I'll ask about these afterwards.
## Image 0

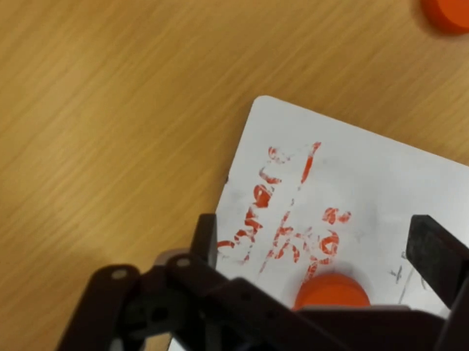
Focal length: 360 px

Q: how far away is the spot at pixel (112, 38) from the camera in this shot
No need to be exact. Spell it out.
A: one hundred sixty-four millimetres
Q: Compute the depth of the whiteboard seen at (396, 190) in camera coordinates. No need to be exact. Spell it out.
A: one hundred seventy-seven millimetres
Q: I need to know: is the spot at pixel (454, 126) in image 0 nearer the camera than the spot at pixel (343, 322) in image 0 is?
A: nope
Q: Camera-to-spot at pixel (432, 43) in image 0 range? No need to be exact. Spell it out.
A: one hundred sixty-four millimetres
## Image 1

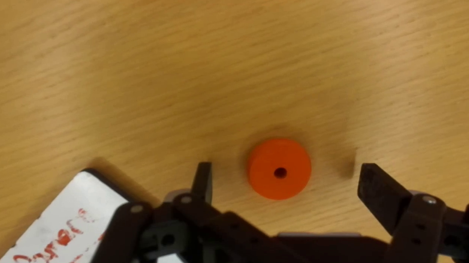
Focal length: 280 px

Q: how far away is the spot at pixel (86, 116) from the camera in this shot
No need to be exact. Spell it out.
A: one hundred fifty-two millimetres
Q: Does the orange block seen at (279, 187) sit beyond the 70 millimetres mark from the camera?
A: yep
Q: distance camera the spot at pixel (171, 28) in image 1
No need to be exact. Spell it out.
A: one hundred forty millimetres
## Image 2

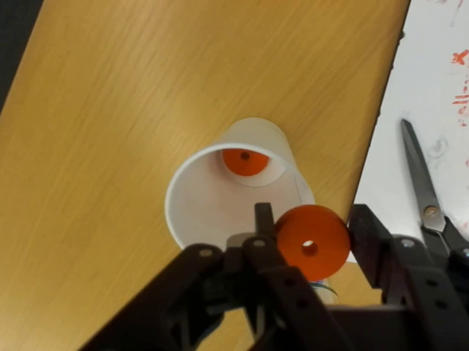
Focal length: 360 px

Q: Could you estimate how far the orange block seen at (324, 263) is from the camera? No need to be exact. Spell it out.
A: one hundred sixty-three millimetres
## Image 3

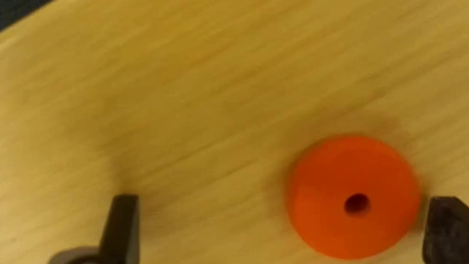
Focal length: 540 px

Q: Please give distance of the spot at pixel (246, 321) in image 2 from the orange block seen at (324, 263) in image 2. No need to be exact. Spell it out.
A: two hundred fifty-two millimetres
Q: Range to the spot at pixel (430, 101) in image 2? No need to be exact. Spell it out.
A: two hundred sixty millimetres
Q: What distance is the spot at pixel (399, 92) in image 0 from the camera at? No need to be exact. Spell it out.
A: one hundred sixty-nine millimetres
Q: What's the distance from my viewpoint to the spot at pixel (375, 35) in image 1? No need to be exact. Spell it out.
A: one hundred forty-four millimetres
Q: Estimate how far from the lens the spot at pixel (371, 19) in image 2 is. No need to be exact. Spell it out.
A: two hundred forty-seven millimetres
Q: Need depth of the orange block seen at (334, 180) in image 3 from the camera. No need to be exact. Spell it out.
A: one hundred fifty-five millimetres
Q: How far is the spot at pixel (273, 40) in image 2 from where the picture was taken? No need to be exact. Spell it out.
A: two hundred sixty-three millimetres
